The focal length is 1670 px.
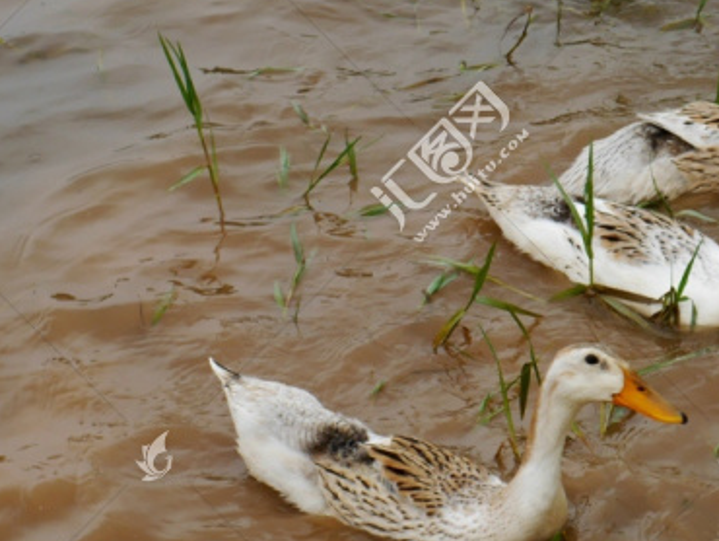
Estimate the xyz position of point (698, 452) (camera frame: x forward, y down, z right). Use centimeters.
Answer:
(582, 63, 119)

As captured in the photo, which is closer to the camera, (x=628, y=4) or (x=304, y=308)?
(x=304, y=308)

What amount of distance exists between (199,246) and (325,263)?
2.01ft

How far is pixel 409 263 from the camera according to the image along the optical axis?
7059 mm

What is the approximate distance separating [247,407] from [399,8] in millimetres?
3833

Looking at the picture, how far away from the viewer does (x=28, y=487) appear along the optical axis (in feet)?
19.8

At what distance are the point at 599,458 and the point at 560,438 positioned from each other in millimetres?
611

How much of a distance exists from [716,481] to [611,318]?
1137 millimetres

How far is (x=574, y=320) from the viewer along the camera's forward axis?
6639 mm

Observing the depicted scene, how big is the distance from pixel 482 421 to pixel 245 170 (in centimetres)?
225

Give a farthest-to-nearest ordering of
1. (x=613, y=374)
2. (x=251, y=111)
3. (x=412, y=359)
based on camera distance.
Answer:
(x=251, y=111), (x=412, y=359), (x=613, y=374)

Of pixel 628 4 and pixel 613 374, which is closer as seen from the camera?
pixel 613 374

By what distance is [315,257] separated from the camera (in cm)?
716

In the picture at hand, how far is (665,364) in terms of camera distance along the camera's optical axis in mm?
6179

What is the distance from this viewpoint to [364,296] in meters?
6.89

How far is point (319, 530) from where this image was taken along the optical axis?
5.75 meters

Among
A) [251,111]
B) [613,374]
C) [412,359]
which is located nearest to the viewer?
[613,374]

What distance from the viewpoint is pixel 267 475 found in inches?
230

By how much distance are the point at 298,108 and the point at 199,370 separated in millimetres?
2099

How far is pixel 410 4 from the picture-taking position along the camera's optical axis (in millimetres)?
9187

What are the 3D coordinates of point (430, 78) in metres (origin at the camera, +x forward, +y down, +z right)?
(8.45, -0.98, 0.36)

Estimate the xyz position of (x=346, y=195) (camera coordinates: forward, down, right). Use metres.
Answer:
(7.61, -0.34, -0.06)
